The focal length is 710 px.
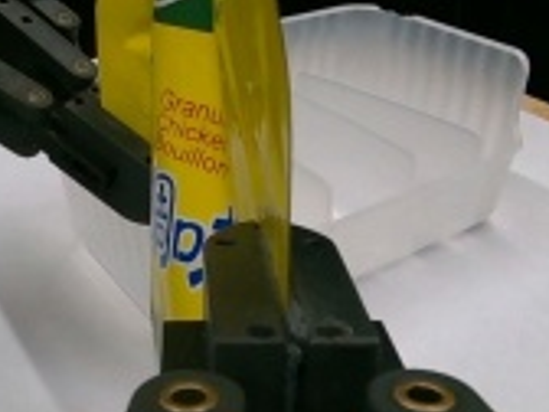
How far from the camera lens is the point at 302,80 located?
17.53 inches

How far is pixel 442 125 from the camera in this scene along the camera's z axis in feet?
1.272

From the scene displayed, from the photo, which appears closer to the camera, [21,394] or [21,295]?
[21,394]

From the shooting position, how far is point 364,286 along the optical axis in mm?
367

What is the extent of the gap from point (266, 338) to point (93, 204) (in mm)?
279

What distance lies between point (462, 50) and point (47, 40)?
274 millimetres

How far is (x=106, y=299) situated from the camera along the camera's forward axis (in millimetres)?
346

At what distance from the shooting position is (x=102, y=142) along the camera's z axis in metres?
0.195

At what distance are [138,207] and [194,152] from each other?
84 mm

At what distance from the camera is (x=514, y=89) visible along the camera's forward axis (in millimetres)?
397

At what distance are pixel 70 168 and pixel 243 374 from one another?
0.138 metres

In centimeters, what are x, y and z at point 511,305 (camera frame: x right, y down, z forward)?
(11.5, 5.0, 36.1)

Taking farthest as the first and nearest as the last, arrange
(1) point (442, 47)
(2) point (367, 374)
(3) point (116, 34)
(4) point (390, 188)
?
(1) point (442, 47)
(4) point (390, 188)
(3) point (116, 34)
(2) point (367, 374)

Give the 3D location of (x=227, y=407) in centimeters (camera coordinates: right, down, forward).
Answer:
(-0.5, 1.9, 6.7)

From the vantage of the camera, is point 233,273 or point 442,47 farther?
point 442,47

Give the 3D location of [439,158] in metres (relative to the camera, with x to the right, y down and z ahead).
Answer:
(0.087, -0.025, 0.393)

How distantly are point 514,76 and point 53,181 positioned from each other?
27.7 cm

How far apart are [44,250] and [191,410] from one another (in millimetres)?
333

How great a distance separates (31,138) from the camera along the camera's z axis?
0.198 meters

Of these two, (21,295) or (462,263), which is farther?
(462,263)

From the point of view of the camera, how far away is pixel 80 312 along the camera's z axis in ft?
1.105

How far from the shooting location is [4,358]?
308 mm

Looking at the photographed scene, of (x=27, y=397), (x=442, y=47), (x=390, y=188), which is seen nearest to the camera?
(x=27, y=397)
